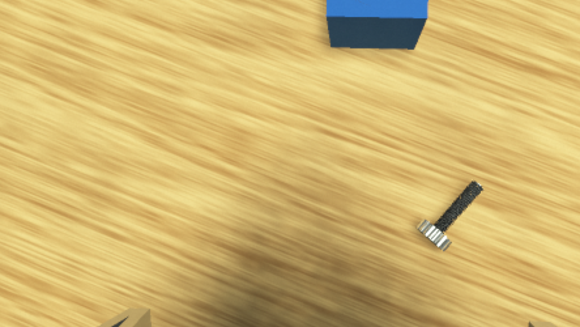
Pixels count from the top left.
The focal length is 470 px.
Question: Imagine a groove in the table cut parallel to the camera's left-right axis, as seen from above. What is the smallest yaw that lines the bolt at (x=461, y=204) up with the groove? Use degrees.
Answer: 48 deg

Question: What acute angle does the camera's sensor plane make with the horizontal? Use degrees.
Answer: 9 deg

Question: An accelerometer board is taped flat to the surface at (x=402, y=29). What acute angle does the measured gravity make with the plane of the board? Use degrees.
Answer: 0 deg

